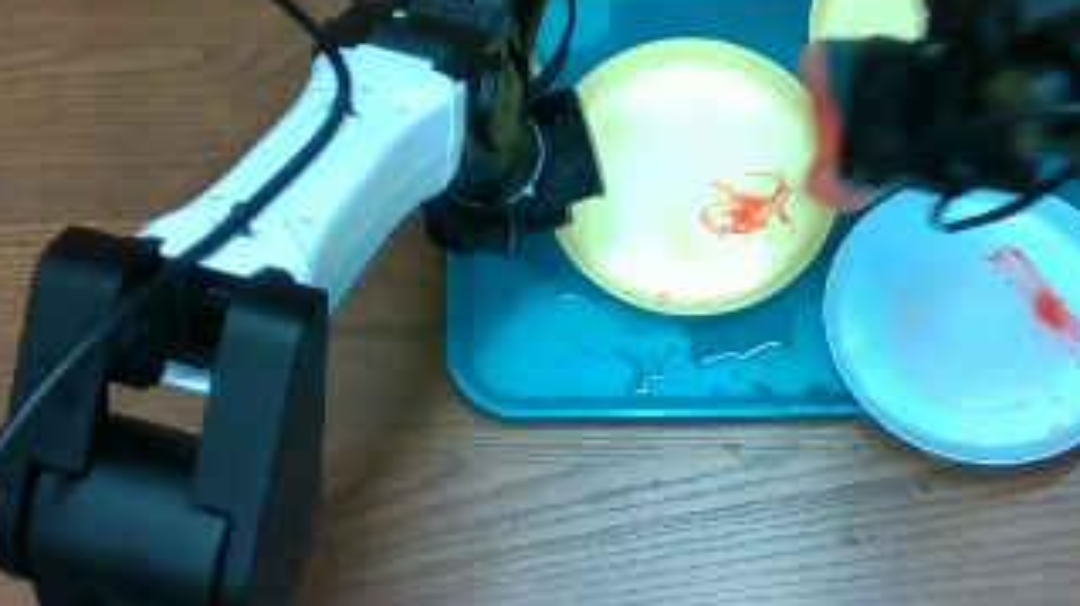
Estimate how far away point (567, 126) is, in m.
0.85
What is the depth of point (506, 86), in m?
0.70
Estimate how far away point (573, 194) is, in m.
0.84
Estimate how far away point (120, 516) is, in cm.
50.0
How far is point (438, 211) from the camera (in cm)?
85.5
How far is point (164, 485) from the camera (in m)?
0.50
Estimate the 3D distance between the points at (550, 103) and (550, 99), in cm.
0.2
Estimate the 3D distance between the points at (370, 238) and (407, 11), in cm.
13.5
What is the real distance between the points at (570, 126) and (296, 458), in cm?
37.2
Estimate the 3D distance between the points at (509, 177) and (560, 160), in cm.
5.5
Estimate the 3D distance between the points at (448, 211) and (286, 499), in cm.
35.8
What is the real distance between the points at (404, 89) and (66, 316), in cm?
18.3
